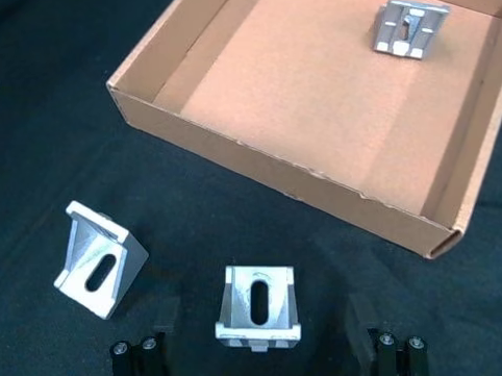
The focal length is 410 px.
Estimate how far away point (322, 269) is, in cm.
21.8
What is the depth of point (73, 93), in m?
0.283
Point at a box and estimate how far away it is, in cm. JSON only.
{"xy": [317, 86], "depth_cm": 27.2}
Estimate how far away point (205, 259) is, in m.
0.224
